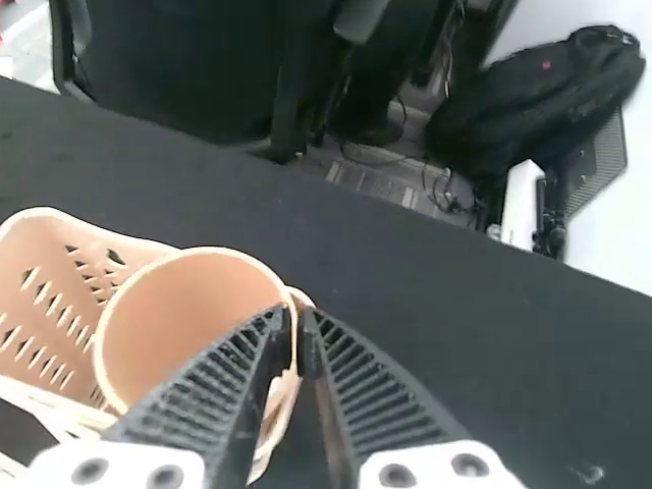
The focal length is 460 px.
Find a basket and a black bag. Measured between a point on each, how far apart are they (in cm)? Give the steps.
Basket: at (41, 295), depth ≈ 22.9 cm
Black bag: at (540, 97), depth ≈ 107.2 cm
Gap in the image plane ≈ 72.1 cm
Depth gap = 107.2 - 22.9 = 84.3 cm
Total distance = sqrt(gap in the image plane^2 + depth gap^2) = sqrt(72.1^2 + 84.3^2) = 110.9 cm
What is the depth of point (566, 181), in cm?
108.2
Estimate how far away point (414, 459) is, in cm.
7.6
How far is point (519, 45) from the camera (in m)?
1.265
